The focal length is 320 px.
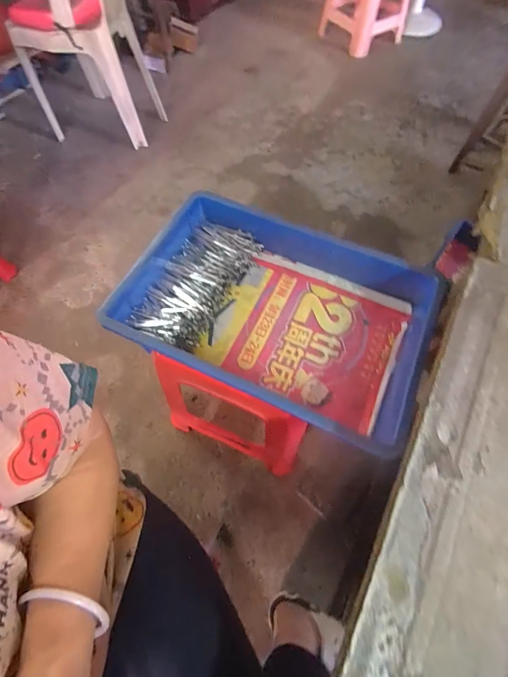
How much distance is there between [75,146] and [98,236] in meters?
0.65

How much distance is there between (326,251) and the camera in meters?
0.53

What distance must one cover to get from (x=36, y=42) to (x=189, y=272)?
1.36 metres

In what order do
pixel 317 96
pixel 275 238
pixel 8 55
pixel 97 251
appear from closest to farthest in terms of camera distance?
1. pixel 275 238
2. pixel 97 251
3. pixel 8 55
4. pixel 317 96

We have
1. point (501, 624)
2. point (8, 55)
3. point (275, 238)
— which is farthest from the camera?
point (8, 55)

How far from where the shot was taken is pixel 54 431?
0.23 m

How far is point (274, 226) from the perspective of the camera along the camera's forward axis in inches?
21.23

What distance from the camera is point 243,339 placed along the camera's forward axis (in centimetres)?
51.3

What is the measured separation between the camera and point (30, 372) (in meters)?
0.20

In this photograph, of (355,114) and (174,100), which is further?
(355,114)

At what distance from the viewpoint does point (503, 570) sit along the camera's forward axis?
24.6cm

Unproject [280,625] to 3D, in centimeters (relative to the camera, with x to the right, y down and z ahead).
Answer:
(5.4, 58.8, 65.6)

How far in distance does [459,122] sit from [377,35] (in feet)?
3.01

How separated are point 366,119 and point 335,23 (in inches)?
37.90

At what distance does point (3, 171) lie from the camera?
1.49 metres

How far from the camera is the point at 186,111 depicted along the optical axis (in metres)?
1.60

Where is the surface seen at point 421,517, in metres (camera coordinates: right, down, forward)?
(0.135, 0.144, 0.257)

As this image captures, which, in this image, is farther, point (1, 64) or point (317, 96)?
point (317, 96)

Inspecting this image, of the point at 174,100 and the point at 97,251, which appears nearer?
the point at 97,251

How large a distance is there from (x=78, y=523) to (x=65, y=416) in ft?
0.29

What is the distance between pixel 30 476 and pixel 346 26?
9.347 ft

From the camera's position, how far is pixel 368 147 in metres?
1.64

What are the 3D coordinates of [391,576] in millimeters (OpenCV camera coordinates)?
(103, 179, 241)
